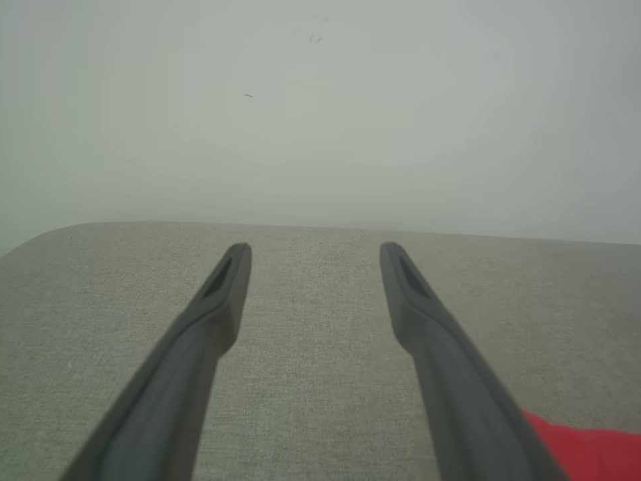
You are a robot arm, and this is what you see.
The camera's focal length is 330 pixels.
Query: what depth is the spot at pixel 244,47 at
A: 510 millimeters
B: 354 millimeters
Result: A
Query: From the camera, how far is the spot at pixel 457,344?
A: 70 millimeters
B: 17 millimeters
C: 140 millimeters
D: 35 millimeters
Result: A
Query: Estimate depth: the spot at pixel 113,167.
A: 610 millimeters
B: 1174 millimeters
Result: A
Query: Measure how far the spot at pixel 219,388 and the spot at pixel 574,53 are from each other.
A: 399 millimeters
B: 708 millimeters
Result: B
Query: Find the distance between the spot at pixel 567,150 and the camera.
A: 596 millimeters
B: 317 millimeters
Result: A
Query: So how far away from us is the spot at pixel 574,53 in this picture?
A: 842 millimeters
B: 1383 millimeters
C: 513 millimeters
Result: C
